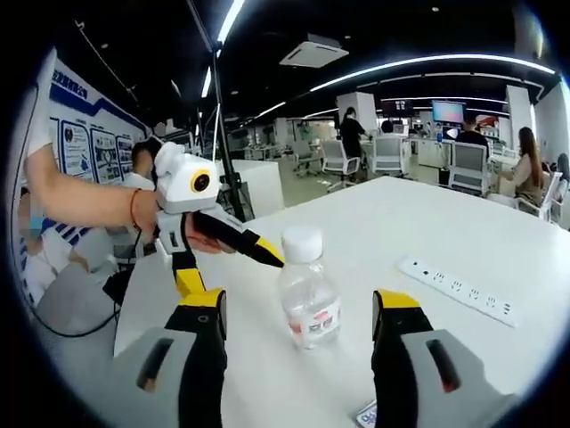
Operator: the cap how wide
Answer in cm. A rough figure will do. Just the number.
Robot: 3
Operator: I'd like the distance from the camera to the bottle. Answer in cm. A rough figure will do. Just the number.
Robot: 14
Operator: Distance between the power strip at (448, 289) and the bottle at (309, 298) please
Answer in cm. A rough figure will do. Just the number.
Robot: 27
